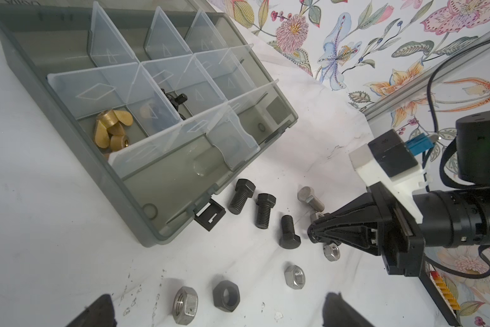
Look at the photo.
A caption banner slides in from one edge of the photo. From which edge, top or bottom, must it come to cover the silver bolt near (306, 196) before the black nut near (226, 299)? Top
With x set to the silver bolt near (306, 196)'s center column, would img[:, x:] contain the black nut near (226, 299)'s center? No
Reading this image like a line of English text, which would you reach first, the black nut near (226, 299) or the silver bolt near (306, 196)? The black nut
